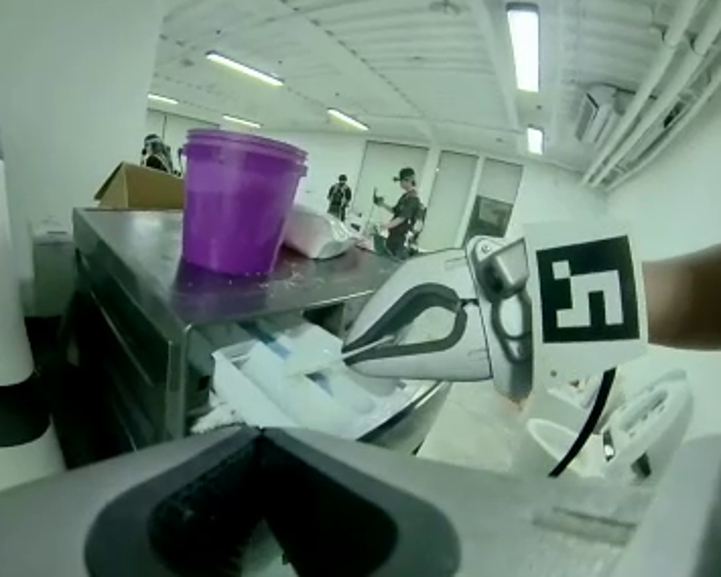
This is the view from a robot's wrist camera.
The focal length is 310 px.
Looking through the camera, the spot at pixel column 364, row 70 is about 3371 millimeters away.
Looking through the camera, the spot at pixel column 141, row 433 is about 301 millimeters away.
Looking through the camera, the spot at pixel column 299, row 277 is about 415 millimeters away.
Looking through the camera, the spot at pixel column 358, row 35 is about 2625 millimeters away.
Looking through the camera, the spot at pixel column 5, row 279 is about 189 millimeters away.
